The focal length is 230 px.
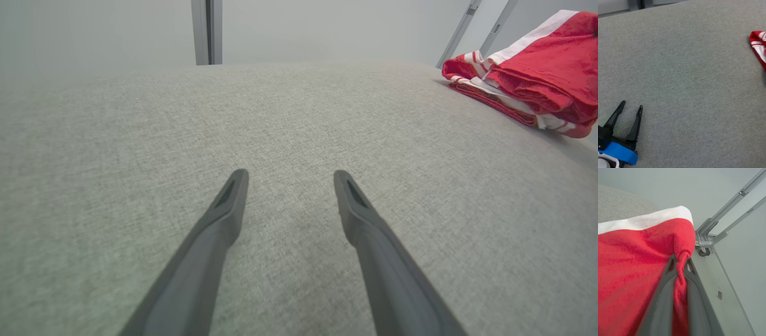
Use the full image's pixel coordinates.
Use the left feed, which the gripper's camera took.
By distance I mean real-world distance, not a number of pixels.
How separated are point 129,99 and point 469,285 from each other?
249 mm

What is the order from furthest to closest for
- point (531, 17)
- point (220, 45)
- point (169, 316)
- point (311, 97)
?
point (531, 17), point (220, 45), point (311, 97), point (169, 316)

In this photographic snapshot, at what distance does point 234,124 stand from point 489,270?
0.17 metres

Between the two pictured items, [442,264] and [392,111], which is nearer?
[442,264]

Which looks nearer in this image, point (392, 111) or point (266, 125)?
point (266, 125)

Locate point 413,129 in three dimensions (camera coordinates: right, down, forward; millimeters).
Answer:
(102, -26, 207)

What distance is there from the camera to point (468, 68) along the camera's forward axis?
335mm

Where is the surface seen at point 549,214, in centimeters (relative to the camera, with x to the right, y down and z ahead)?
(17.9, 4.1, 15.7)

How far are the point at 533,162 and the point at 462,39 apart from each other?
3.579ft

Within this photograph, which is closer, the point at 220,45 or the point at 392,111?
the point at 392,111

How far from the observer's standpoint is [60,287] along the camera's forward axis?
0.246 ft

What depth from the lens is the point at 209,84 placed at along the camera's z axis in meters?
0.21

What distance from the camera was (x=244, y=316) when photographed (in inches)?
3.15

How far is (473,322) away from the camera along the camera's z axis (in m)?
0.09

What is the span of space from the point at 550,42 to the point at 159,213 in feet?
1.60

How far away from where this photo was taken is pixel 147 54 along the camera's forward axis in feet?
1.55

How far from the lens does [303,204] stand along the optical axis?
0.400 ft

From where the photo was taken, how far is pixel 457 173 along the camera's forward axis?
17.0cm

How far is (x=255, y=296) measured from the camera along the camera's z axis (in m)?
0.09

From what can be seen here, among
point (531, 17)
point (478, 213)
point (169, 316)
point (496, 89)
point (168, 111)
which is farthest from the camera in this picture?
point (531, 17)

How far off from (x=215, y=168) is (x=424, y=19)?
40.60 inches

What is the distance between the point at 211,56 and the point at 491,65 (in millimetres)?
561

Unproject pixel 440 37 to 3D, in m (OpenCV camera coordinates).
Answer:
(0.600, -0.519, 0.972)
